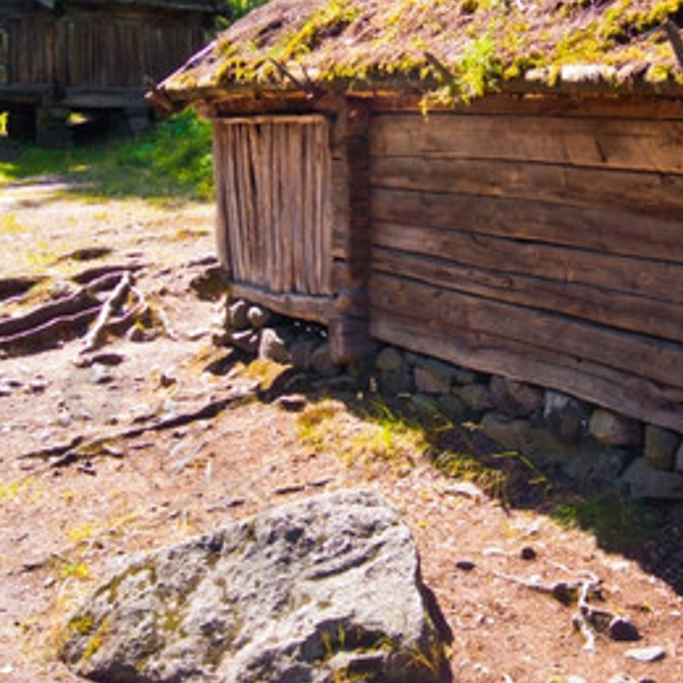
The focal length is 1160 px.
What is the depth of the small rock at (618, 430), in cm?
679.7
